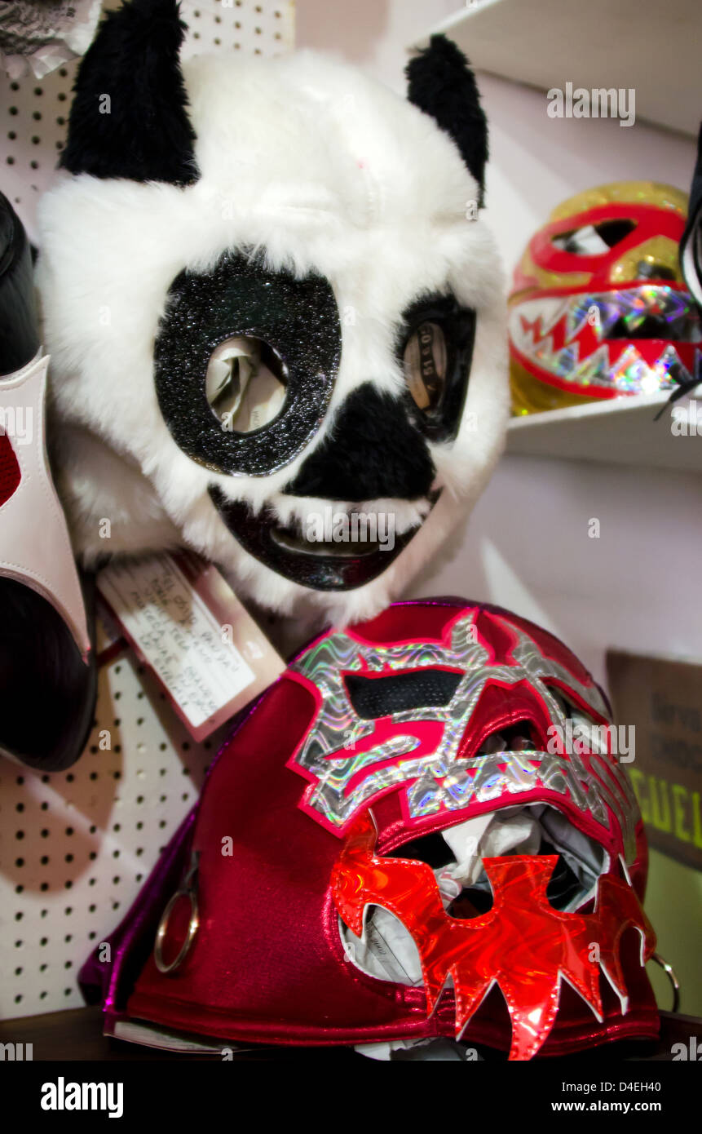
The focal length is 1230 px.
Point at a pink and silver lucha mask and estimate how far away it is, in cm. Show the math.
Location: (405, 857)
Edge pixels: (87, 980), (623, 771)
Span in the image = √((623 - 87)² + (980 - 771)²) = 575 px
Real span ≈ 25.7 cm
Distance = focal length · real span / span in the image = 1230 · 25.7 / 575 = 55.0 cm
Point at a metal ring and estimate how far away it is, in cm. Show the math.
Location: (165, 928)
Edge pixels: (163, 972), (188, 889)
Span in the image = √((188 - 163)² + (972 - 889)²) = 87 px
Real span ≈ 4.1 cm
Distance = focal length · real span / span in the image = 1230 · 4.1 / 87 = 58.0 cm
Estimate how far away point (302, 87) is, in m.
0.616
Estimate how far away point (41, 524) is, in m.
0.555
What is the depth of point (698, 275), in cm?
65.0
